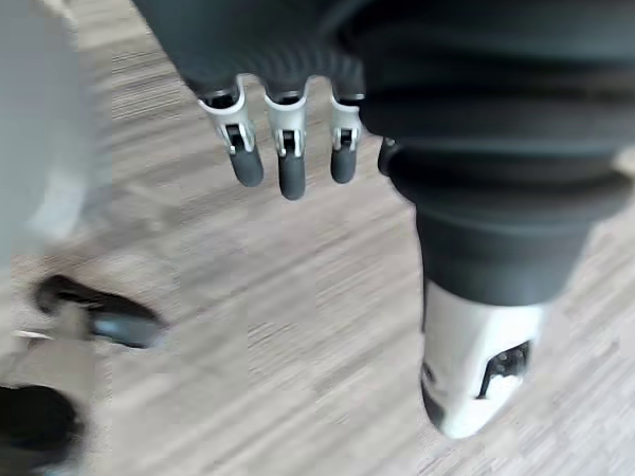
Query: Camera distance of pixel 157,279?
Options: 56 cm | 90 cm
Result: 56 cm
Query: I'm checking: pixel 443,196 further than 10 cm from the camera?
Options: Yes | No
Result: No
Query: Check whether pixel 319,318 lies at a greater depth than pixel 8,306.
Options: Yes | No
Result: Yes
